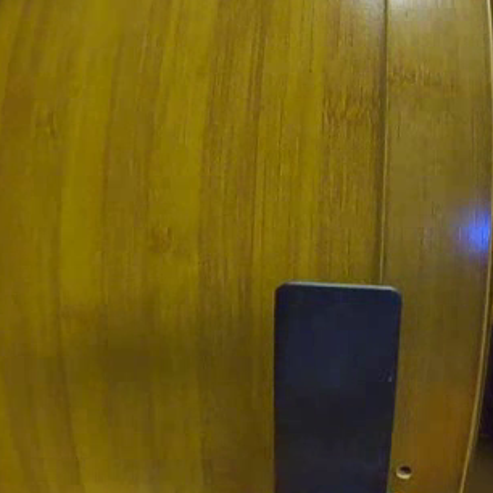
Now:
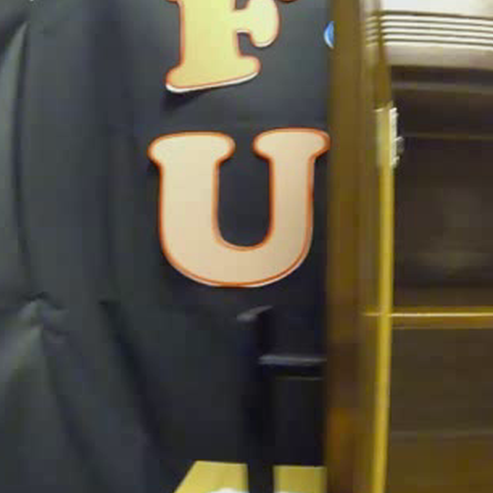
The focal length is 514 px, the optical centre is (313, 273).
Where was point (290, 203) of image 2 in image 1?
hidden
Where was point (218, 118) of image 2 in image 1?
out of view
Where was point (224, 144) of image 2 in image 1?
out of view
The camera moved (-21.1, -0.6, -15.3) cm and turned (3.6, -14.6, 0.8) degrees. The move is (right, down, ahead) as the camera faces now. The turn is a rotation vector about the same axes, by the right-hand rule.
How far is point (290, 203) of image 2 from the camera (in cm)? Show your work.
In image 1: hidden, so can't triangulate
Depth by eye ≈ 89.6 cm
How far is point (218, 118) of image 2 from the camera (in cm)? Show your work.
In image 1: out of view, so can't triangulate
Depth by eye ≈ 89.8 cm
